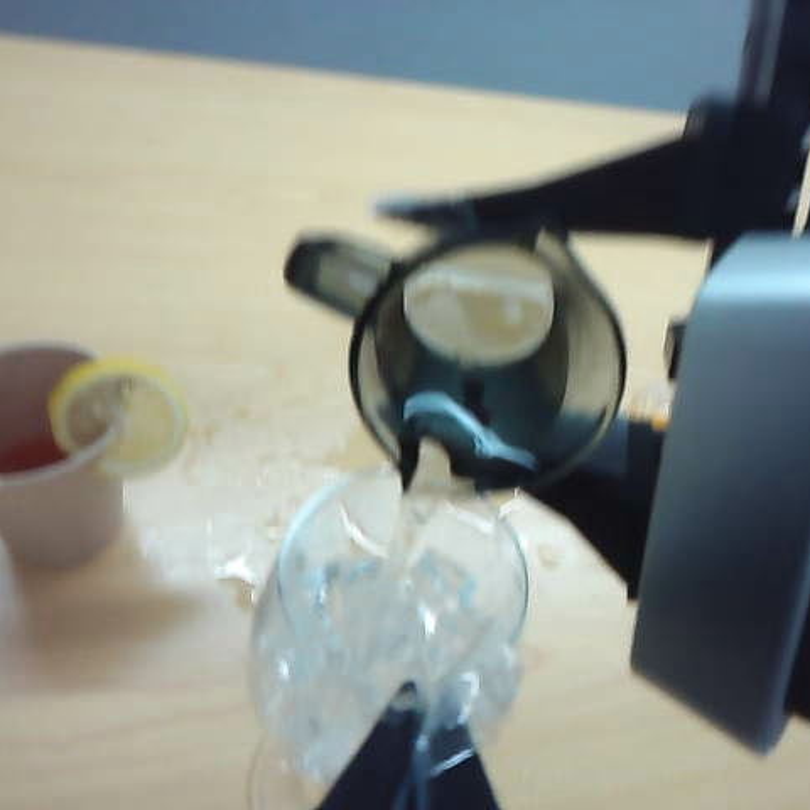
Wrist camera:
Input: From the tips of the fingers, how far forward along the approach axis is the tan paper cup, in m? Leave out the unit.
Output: 0.196
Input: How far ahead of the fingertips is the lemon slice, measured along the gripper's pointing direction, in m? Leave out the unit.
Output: 0.216
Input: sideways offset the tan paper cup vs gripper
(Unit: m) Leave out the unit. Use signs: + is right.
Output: -0.179
